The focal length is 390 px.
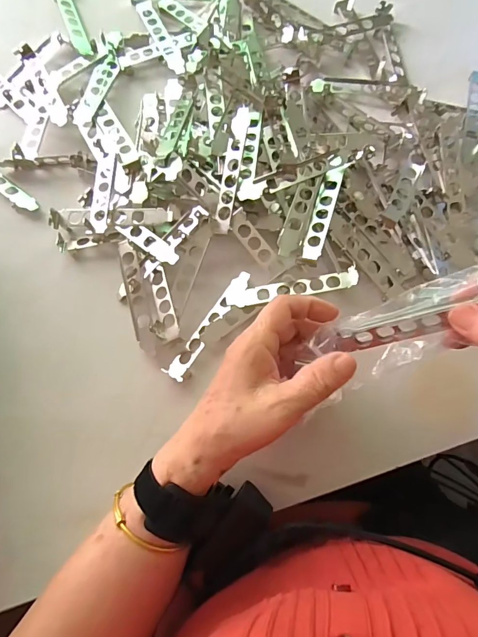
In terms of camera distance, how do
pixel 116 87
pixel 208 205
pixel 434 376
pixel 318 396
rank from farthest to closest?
1. pixel 116 87
2. pixel 208 205
3. pixel 434 376
4. pixel 318 396

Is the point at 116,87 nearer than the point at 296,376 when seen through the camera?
No

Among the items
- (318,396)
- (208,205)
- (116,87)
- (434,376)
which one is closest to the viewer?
(318,396)

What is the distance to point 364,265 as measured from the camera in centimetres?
36.9

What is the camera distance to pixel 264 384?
266 mm

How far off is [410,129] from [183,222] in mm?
254

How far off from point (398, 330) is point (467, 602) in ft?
0.54

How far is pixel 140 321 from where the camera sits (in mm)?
359

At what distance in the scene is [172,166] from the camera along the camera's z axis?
36.4 centimetres

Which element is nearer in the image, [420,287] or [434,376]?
[420,287]

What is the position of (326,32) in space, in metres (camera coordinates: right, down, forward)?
(0.099, -0.322, 0.444)

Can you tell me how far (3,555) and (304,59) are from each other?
1.950ft

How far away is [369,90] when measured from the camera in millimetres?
434

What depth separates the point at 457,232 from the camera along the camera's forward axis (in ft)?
1.26

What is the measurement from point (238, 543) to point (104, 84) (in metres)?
0.47

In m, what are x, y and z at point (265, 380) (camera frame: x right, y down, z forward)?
(0.019, 0.044, 0.269)

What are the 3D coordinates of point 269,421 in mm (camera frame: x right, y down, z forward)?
(20, 67, 247)

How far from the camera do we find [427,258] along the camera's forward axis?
0.37m

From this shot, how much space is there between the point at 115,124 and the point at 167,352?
24.4cm

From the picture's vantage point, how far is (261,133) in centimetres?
38.9

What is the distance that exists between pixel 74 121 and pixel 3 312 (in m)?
0.21

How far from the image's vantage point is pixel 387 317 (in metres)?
0.27

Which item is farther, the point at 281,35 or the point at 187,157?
the point at 281,35
